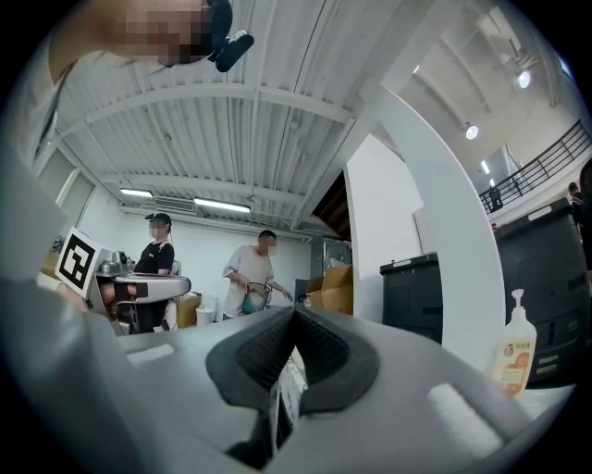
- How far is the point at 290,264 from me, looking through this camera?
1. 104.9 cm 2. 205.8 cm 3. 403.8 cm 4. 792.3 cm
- 3
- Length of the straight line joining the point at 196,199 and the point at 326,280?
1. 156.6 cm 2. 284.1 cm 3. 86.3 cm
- 2
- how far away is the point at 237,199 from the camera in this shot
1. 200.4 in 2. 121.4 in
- 2
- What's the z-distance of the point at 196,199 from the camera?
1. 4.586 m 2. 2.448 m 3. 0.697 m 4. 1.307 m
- 2
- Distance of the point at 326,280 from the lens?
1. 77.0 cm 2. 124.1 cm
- 2
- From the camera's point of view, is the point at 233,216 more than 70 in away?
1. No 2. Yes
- 2
